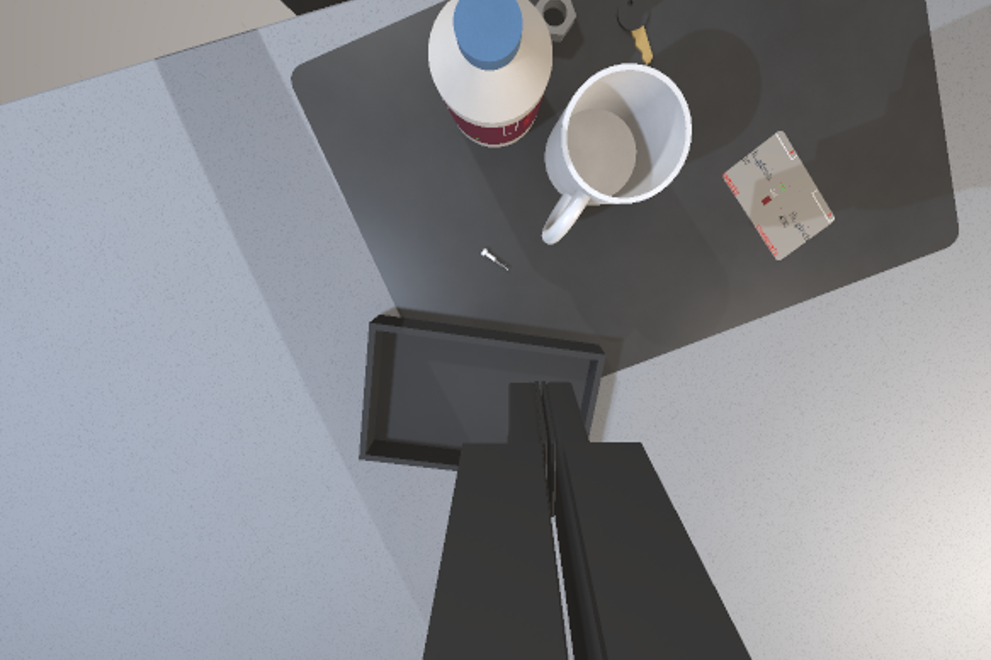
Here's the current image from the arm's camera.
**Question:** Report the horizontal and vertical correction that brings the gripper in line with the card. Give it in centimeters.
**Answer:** Right 20.1 cm; up 6.8 cm.

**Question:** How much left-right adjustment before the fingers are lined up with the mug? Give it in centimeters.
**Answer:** Right 6.9 cm.

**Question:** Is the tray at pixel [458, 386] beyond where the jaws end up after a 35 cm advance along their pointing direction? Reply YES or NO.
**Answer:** NO.

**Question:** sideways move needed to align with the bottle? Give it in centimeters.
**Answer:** Left 1.9 cm.

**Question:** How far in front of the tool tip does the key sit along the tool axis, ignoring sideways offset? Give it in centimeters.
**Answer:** Approx. 21.9 cm.

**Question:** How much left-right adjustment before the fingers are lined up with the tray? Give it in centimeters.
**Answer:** Left 5.5 cm.

